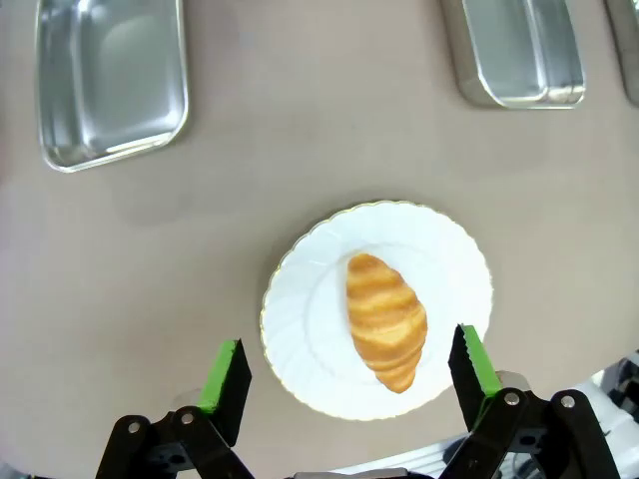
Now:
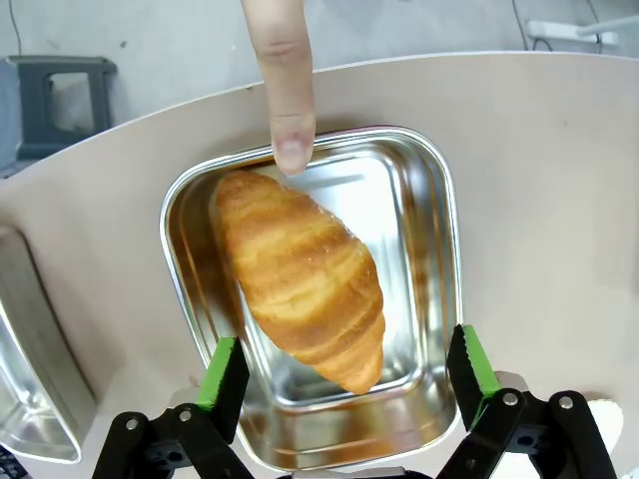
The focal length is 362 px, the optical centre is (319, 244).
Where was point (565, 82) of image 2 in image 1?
out of view
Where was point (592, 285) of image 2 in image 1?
[369, 65]
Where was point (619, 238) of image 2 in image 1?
[396, 29]
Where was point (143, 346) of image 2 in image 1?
[17, 114]
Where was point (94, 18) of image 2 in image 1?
out of view
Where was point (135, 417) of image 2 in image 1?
on the gripper
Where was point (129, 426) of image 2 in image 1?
on the gripper
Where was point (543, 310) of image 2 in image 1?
[311, 78]
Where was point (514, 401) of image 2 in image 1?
on the gripper
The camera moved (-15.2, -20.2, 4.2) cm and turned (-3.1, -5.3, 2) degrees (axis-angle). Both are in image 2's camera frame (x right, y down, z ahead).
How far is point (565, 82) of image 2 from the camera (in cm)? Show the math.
Same point in image 1: out of view, so can't triangulate
Estimated depth ≈ 18.2 cm
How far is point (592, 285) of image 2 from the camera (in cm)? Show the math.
Same point in image 1: (369, 65)
Lens distortion: too large to triangulate
Estimated depth ≈ 22.7 cm
